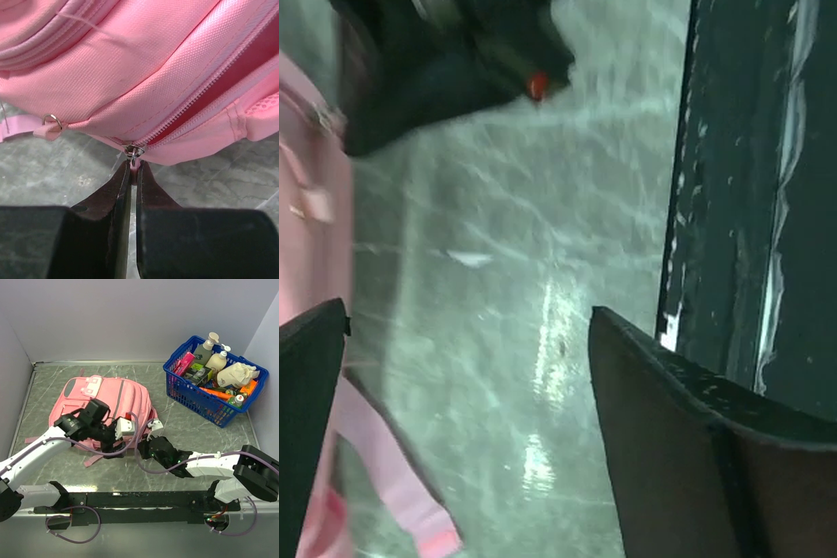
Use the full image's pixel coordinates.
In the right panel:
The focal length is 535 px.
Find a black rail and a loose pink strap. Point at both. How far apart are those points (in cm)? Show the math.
Black rail: at (761, 167), depth ≈ 31.6 cm
Loose pink strap: at (394, 488), depth ≈ 31.3 cm
Offset in the image plane ≈ 29.0 cm
Depth offset = 31.6 - 31.3 = 0.3 cm
Distance = sqrt(offset in the image plane^2 + depth offset^2) = sqrt(29.0^2 + 0.3^2) = 29.0 cm
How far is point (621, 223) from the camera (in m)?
0.315
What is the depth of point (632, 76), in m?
0.311
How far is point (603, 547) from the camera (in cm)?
32.5
